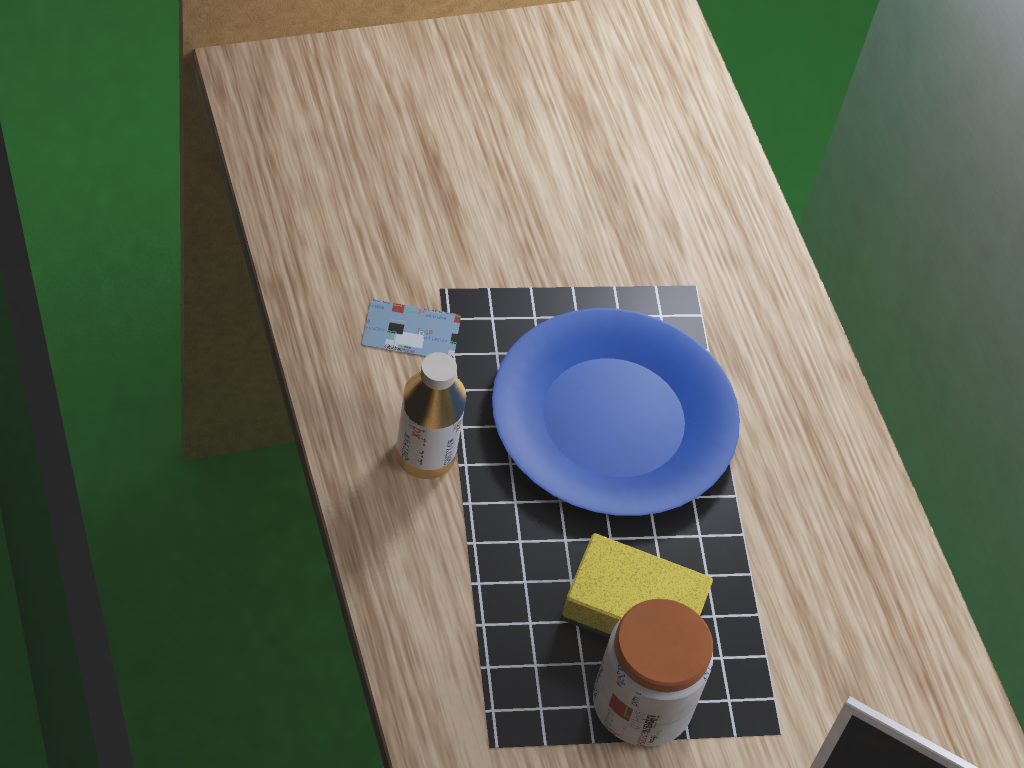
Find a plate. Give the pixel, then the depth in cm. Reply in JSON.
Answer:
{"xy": [616, 411], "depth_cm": 203.2}

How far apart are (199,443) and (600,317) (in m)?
0.91

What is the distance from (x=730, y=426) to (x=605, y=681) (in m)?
0.32

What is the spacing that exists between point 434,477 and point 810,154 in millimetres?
1474

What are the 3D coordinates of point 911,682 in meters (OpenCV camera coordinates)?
(0.346, 0.258, 1.912)

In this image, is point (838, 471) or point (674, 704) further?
point (838, 471)

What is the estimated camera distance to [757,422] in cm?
205.0

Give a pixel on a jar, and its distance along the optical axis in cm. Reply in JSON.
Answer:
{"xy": [653, 672], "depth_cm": 176.0}

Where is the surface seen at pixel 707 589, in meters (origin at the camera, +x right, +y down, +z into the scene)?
(0.168, 0.176, 1.895)

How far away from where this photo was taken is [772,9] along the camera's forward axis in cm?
345.1

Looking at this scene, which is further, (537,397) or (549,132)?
(549,132)

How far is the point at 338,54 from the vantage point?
2.25m

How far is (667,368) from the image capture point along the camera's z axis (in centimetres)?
206.2

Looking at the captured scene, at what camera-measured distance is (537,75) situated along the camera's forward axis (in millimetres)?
2266

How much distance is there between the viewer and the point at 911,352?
2.58 metres

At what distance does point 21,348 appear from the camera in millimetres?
1494

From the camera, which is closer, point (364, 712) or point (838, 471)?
point (838, 471)

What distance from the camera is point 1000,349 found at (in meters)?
2.37

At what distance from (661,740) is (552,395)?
359 millimetres
